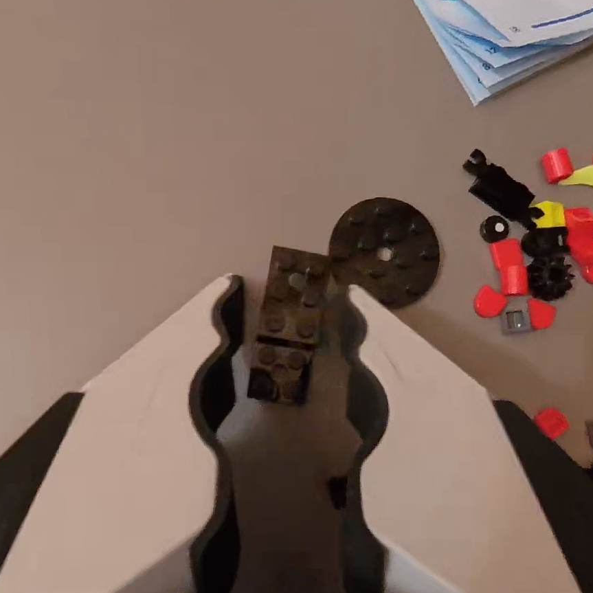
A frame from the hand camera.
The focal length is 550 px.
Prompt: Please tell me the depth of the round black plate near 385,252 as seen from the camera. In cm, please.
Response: 16.1 cm

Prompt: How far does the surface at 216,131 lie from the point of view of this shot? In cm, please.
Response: 16.3 cm

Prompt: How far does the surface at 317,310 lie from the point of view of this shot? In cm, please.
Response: 14.7 cm

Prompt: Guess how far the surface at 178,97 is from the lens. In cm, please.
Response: 16.4 cm

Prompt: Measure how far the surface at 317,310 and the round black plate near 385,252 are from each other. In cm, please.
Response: 2.9 cm

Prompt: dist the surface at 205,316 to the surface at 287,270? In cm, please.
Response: 3.6 cm

